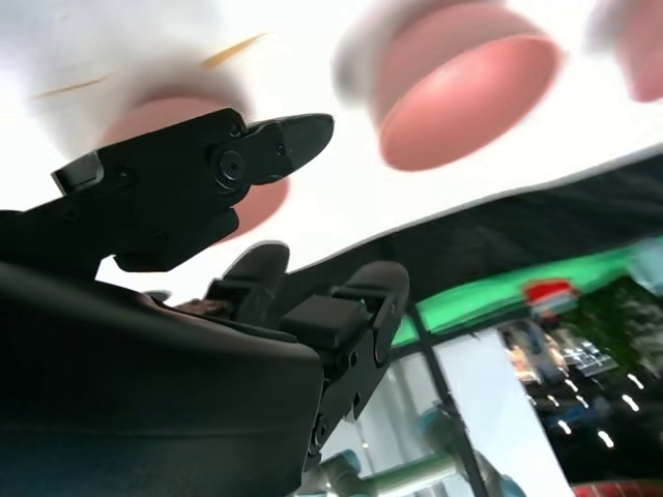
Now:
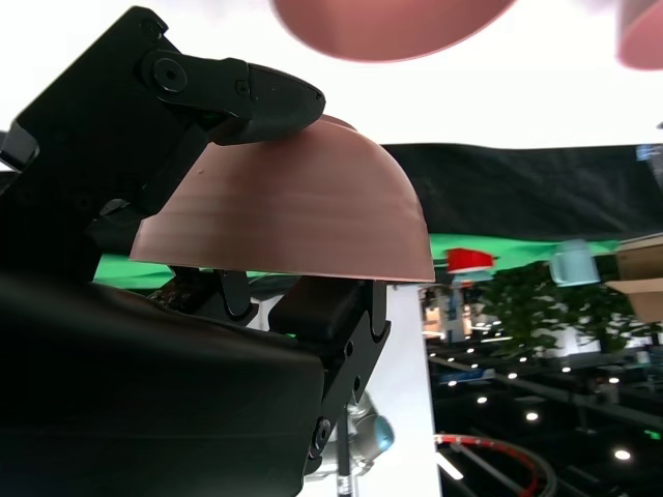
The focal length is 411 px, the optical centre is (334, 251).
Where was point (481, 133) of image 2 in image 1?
[524, 175]
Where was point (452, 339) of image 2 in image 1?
[545, 374]
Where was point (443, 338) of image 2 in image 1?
[535, 375]
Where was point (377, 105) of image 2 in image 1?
[433, 182]
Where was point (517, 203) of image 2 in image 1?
[573, 222]
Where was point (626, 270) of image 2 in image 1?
out of view
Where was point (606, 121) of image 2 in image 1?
[634, 130]
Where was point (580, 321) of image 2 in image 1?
out of view
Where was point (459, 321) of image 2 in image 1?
[545, 353]
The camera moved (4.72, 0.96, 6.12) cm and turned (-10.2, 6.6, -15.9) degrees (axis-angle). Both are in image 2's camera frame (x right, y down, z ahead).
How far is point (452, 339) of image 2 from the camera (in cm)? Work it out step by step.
In image 1: (545, 374)
Lens distortion: small
With the camera's turn undone = (545, 374) rotated by (10.2, -6.6, 15.9) degrees = (453, 336)
Parallax in y = 336 − 339 = -3 px, too small to triangulate
Estimated depth ≈ 590.7 cm
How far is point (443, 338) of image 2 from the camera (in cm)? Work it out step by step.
In image 1: (535, 375)
Lens distortion: small
With the camera's turn undone = (535, 375) rotated by (10.2, -6.6, 15.9) degrees = (444, 335)
Parallax in y = 335 − 338 = -3 px, too small to triangulate
Estimated depth ≈ 592.4 cm
